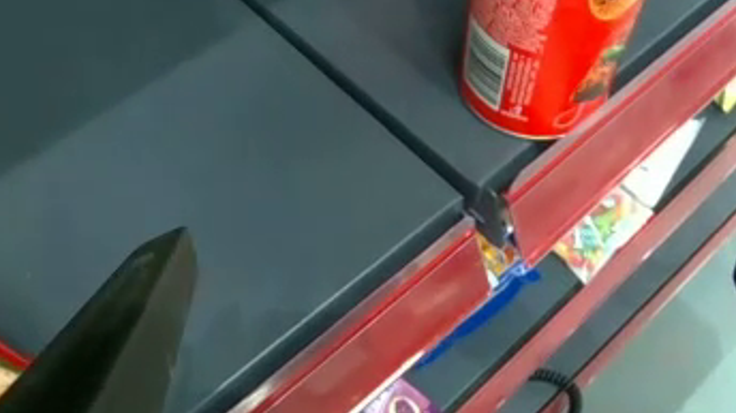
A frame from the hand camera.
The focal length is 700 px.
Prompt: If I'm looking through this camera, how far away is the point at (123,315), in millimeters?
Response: 101

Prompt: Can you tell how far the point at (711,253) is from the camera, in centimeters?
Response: 123.0

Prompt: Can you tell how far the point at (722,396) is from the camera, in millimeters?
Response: 1202

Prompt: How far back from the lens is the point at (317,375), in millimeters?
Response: 260

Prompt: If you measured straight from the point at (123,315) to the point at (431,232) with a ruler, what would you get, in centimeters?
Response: 19.1

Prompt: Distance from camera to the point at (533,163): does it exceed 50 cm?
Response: No

